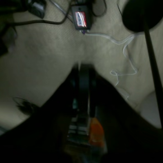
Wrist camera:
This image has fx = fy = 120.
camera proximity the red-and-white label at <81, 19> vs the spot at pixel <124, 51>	the red-and-white label at <81, 19>
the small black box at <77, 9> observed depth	64.2 cm
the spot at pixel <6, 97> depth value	194.1 cm
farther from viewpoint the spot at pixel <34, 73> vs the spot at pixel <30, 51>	the spot at pixel <34, 73>
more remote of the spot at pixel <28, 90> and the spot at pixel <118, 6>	the spot at pixel <28, 90>
